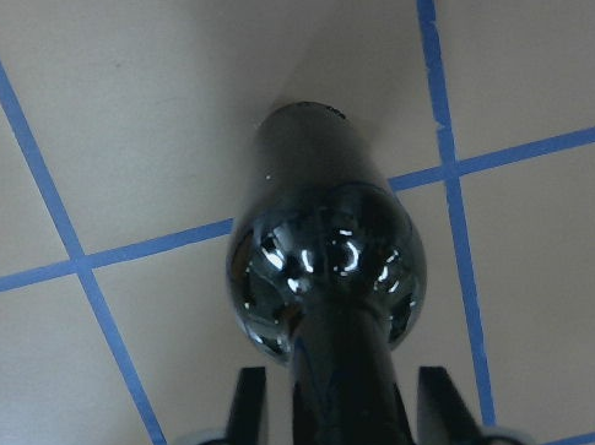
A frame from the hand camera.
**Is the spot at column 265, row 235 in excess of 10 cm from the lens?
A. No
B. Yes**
B

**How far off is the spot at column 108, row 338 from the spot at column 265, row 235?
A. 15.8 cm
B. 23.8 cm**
B

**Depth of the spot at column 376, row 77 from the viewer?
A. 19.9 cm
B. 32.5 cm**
B

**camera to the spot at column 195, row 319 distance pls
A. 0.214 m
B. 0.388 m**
B

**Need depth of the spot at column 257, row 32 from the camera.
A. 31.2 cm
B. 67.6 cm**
A

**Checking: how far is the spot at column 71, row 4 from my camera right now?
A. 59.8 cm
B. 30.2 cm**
B

